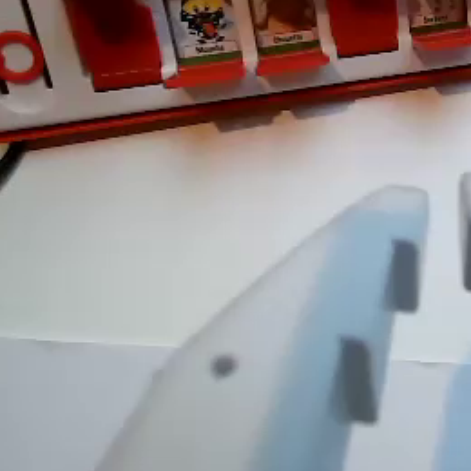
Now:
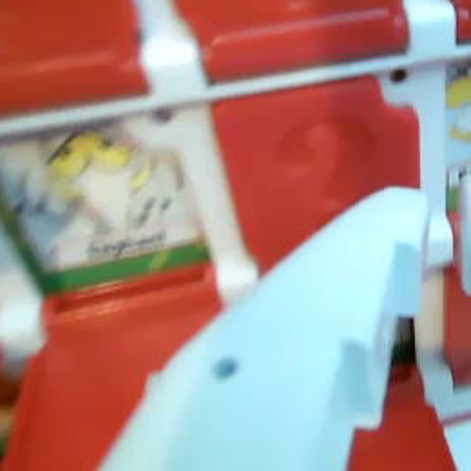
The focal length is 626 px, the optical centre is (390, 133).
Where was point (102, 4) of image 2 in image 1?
out of view
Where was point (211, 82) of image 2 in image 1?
out of view
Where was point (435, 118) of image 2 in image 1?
out of view
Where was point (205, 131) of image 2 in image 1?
out of view
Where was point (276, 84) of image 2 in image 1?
out of view
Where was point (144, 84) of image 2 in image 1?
out of view
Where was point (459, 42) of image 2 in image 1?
out of view
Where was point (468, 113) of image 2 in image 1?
out of view
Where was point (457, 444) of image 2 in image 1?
out of view
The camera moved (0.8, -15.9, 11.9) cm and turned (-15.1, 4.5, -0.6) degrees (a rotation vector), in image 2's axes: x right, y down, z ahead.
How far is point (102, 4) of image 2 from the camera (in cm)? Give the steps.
Match in image 1: out of view, so can't triangulate
Depth ≈ 6.7 cm
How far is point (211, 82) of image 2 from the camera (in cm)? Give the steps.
Match in image 1: out of view, so can't triangulate
Depth ≈ 7.5 cm
